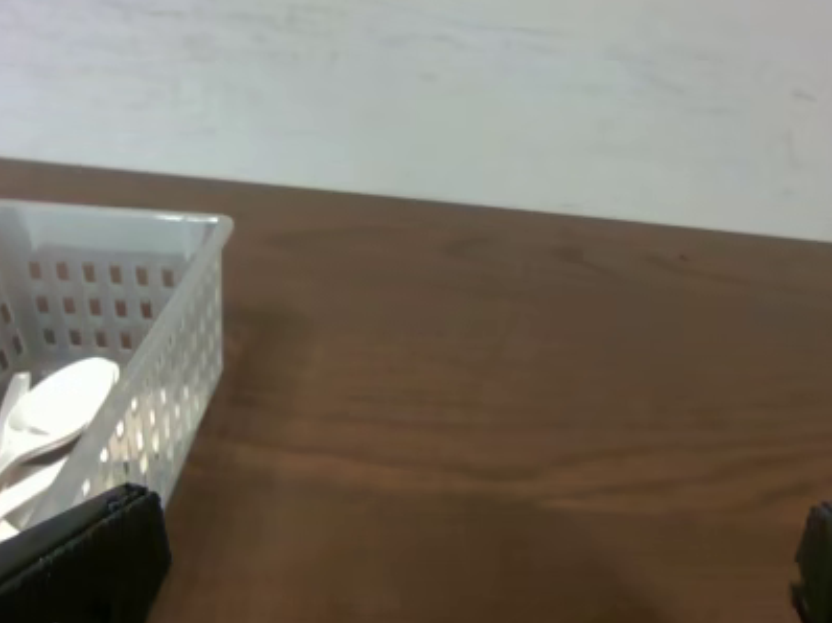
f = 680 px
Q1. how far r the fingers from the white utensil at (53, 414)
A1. Around 0.240 m.

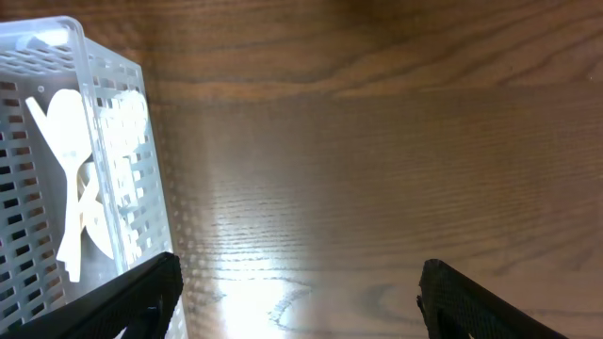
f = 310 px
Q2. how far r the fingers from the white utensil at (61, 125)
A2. Around 0.260 m.

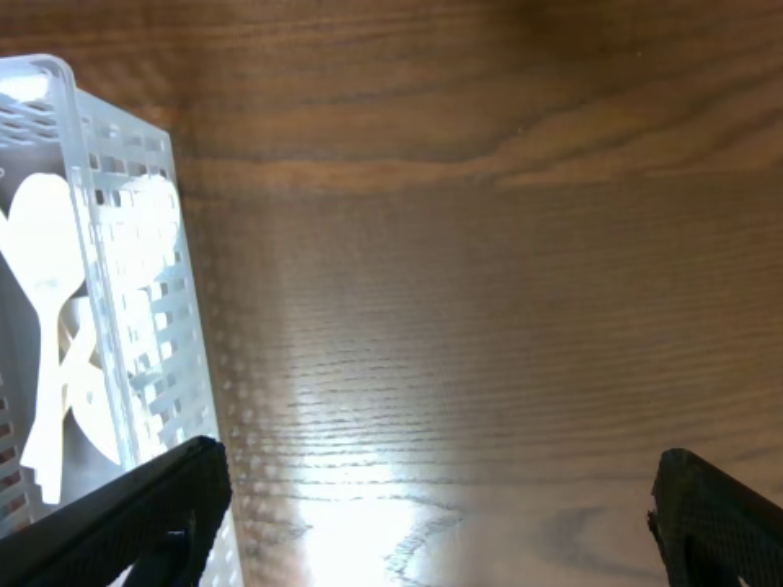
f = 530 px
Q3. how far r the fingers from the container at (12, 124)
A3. Around 0.245 m.

